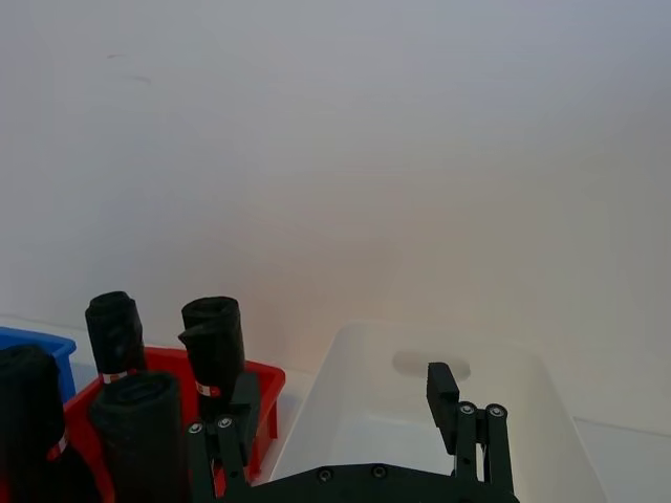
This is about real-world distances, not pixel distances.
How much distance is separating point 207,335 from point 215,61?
0.29 metres

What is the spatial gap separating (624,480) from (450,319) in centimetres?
21.8

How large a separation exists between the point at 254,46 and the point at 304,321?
313 mm

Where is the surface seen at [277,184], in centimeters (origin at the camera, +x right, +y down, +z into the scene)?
(-6.3, -7.5, 46.1)

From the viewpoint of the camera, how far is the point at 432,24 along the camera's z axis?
0.37 m

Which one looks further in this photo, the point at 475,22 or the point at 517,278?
the point at 517,278

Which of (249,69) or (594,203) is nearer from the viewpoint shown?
(594,203)

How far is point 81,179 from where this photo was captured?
0.52 m

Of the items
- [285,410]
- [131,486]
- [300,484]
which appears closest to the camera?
[300,484]

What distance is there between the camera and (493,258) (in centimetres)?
42.8

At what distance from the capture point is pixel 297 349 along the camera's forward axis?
529 mm

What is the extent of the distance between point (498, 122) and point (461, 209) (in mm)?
89

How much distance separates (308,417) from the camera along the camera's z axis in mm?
321

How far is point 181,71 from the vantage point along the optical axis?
0.45 m

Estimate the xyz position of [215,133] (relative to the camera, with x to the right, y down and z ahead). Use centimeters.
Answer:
(-13.2, -13.2, 45.9)

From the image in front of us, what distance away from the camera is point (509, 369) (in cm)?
40.4

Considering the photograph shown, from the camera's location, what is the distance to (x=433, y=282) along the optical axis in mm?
453

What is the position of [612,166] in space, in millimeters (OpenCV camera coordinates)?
(254, -78, 373)

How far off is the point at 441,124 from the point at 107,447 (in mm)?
373

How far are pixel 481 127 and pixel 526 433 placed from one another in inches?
11.34

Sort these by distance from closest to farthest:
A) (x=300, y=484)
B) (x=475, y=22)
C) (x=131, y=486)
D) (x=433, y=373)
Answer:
1. (x=300, y=484)
2. (x=433, y=373)
3. (x=131, y=486)
4. (x=475, y=22)

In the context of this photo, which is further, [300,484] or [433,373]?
[433,373]

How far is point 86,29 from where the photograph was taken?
45.7 centimetres
